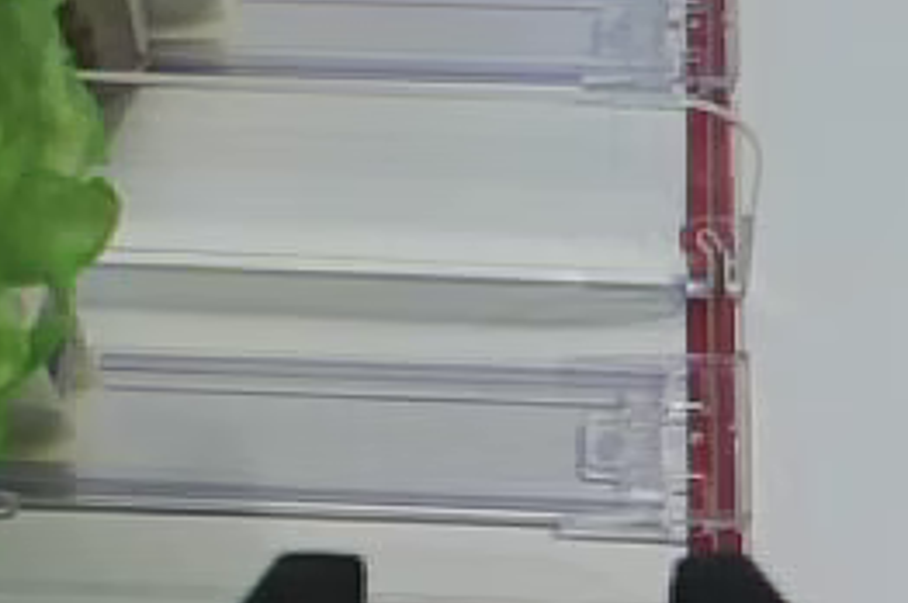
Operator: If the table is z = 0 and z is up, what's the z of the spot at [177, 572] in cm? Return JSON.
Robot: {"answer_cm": 0}
